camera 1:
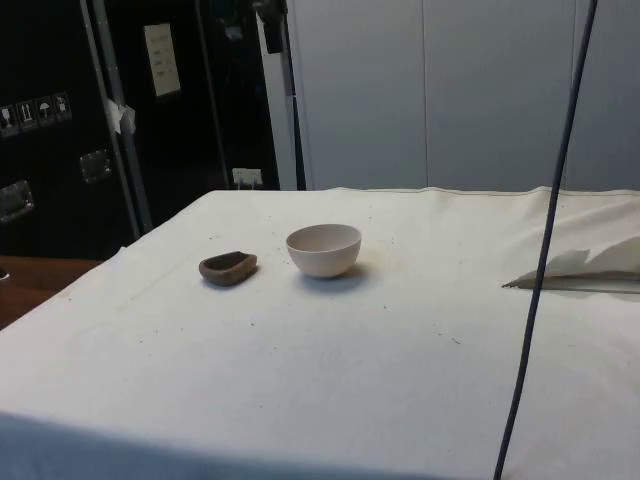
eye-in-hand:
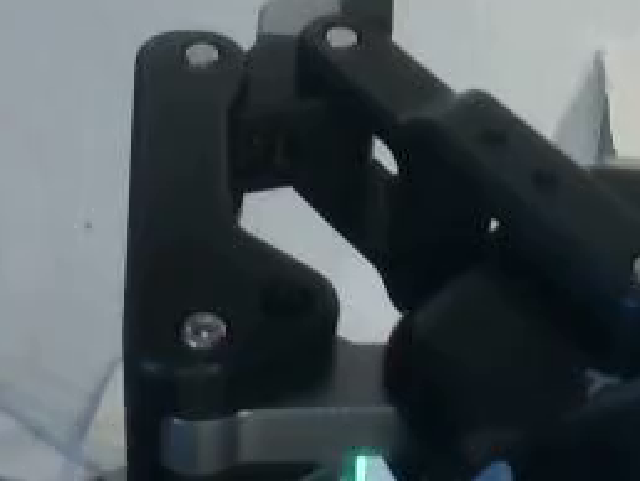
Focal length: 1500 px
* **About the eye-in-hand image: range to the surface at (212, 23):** 0.70 m
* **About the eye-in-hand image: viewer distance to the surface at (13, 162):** 0.78 m
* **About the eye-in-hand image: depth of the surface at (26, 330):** 0.88 m
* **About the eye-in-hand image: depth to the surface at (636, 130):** 0.71 m
